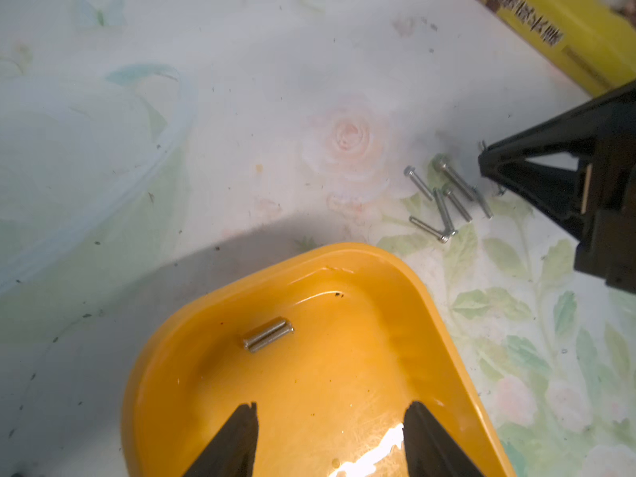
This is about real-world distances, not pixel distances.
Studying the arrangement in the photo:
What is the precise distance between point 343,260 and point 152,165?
0.166m

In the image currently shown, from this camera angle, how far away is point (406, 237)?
0.229m

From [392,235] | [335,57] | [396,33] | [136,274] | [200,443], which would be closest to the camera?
[200,443]

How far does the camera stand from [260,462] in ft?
0.553

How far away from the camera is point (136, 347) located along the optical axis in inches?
7.15

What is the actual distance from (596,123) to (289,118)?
20.5cm

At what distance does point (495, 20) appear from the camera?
32.1 cm

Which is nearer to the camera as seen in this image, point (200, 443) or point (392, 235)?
point (200, 443)

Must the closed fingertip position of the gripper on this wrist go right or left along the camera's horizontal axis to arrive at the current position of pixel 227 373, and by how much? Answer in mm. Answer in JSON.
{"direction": "left", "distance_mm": 66}

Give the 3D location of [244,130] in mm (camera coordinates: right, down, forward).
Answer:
(-62, -85, 237)

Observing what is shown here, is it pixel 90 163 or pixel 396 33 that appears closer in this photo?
pixel 90 163

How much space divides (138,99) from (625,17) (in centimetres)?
46.7

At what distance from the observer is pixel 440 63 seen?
0.291 metres

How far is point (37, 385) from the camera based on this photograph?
0.169 m

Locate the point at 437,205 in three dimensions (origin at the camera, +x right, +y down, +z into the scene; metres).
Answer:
(0.110, -0.027, 0.242)

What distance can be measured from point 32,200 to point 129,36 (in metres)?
0.150

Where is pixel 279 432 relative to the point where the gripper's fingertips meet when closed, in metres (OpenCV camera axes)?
(-0.030, 0.067, 0.083)

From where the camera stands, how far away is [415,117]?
26.6 cm

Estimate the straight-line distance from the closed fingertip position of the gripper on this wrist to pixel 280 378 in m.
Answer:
0.104

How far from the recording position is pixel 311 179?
0.763 feet

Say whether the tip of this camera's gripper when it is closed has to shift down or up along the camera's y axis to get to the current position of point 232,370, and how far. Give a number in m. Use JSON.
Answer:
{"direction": "down", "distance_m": 0.029}

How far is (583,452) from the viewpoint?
198 millimetres

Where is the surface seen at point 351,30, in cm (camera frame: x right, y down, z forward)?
(3.5, -19.9, 28.5)

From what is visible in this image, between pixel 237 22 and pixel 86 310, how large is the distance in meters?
0.262

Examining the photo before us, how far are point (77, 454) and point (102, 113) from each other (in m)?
0.225

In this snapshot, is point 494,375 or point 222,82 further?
point 222,82

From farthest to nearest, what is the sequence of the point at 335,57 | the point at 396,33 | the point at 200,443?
the point at 396,33, the point at 335,57, the point at 200,443
